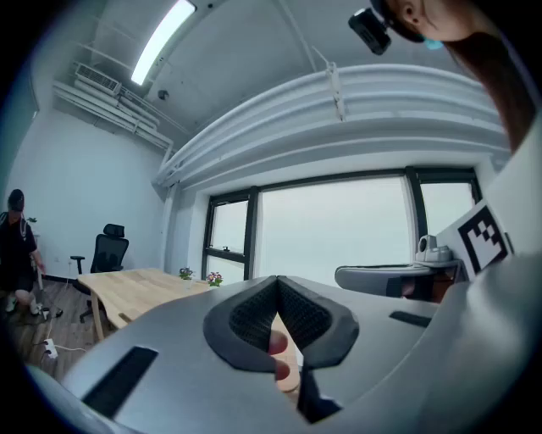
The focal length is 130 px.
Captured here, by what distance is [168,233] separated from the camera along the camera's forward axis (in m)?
1.931

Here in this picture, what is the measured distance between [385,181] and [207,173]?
2.189m

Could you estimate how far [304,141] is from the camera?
3.443 ft

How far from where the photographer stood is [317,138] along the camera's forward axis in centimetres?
99.3

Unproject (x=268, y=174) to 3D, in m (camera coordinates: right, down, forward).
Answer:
(-0.042, -0.418, 1.260)

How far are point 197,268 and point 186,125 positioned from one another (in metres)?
2.781

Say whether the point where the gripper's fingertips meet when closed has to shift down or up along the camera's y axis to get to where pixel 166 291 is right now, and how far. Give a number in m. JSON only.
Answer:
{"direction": "down", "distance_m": 0.446}

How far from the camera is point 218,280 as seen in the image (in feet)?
2.468

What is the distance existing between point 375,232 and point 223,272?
74.06 inches

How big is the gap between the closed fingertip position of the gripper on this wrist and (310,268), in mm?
1195

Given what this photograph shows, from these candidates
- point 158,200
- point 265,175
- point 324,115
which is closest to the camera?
point 324,115

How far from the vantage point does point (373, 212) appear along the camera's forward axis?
3.167 ft

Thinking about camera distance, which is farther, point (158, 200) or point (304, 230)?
point (158, 200)

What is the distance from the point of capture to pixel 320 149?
3.207 feet

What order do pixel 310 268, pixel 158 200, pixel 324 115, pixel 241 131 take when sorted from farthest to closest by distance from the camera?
pixel 158 200, pixel 310 268, pixel 241 131, pixel 324 115

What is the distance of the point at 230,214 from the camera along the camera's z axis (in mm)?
1788

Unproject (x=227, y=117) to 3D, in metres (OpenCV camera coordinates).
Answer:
(-0.354, -0.761, 0.819)

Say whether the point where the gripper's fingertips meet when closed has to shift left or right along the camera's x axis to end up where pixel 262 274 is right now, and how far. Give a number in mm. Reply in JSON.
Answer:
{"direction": "left", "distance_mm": 134}

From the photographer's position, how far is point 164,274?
0.908 metres

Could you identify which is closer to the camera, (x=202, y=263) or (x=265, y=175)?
(x=265, y=175)

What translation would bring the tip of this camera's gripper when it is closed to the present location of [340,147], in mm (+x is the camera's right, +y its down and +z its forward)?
(534, -600, 786)

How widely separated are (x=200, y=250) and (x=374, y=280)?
2174 mm

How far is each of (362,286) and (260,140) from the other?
47.30 inches

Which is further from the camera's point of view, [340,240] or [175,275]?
[175,275]

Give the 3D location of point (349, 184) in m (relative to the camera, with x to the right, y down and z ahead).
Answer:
(0.740, -0.300, 1.115)

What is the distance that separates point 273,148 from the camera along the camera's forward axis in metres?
1.196

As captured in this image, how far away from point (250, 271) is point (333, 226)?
39.97 inches
